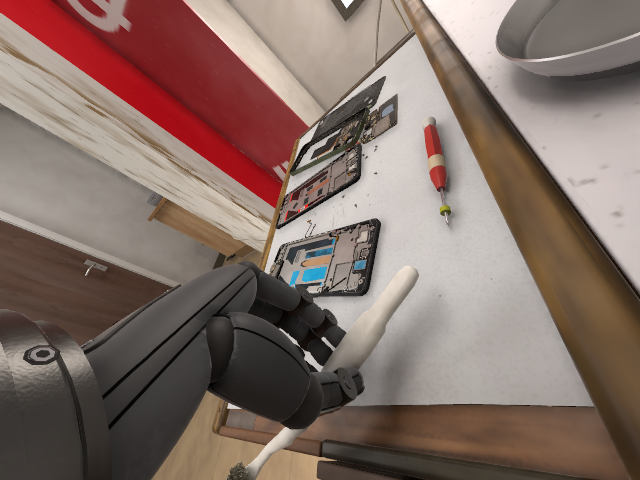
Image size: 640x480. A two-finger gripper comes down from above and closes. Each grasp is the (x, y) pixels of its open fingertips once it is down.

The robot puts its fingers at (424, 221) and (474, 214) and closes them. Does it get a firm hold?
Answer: Yes

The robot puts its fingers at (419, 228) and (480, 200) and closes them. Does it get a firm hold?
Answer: Yes

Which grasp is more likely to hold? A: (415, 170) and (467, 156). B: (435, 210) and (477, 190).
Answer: A

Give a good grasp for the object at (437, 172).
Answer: [[418, 170], [459, 149]]

